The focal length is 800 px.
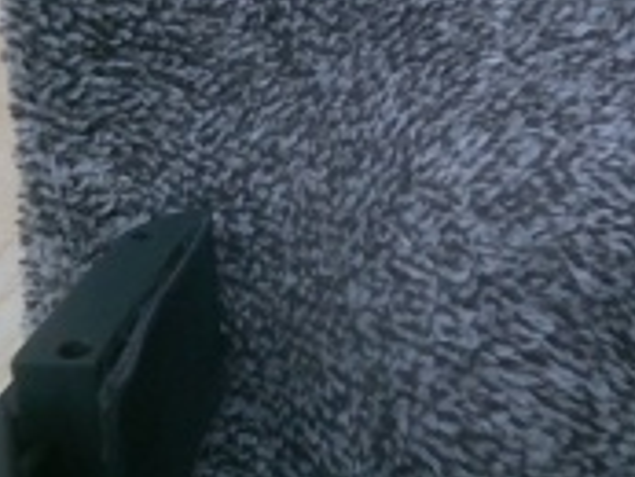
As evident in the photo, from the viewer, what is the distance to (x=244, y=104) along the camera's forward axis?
0.11 m

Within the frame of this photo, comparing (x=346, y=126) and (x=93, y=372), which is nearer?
(x=93, y=372)

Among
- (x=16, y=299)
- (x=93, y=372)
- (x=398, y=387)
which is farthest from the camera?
(x=16, y=299)

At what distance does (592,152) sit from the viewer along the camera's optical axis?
0.362 ft

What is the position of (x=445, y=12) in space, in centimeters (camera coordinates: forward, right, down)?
(12.1, 2.0, -3.5)

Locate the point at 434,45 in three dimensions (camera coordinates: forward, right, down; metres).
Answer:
(0.119, 0.018, -0.029)

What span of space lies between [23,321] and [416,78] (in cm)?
6.6

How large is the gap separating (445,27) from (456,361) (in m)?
0.05

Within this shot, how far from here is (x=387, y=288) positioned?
10.2 centimetres

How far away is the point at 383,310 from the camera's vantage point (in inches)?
3.98

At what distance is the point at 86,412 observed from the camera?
0.219 ft

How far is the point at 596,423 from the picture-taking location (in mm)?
95

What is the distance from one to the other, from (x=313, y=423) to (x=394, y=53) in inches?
2.19

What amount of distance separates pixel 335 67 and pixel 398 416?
51 mm

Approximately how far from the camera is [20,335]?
12.0 cm

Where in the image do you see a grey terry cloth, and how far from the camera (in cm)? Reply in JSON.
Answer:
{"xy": [405, 119], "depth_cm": 11.4}

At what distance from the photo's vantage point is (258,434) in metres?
0.10

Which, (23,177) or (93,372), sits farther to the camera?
(23,177)
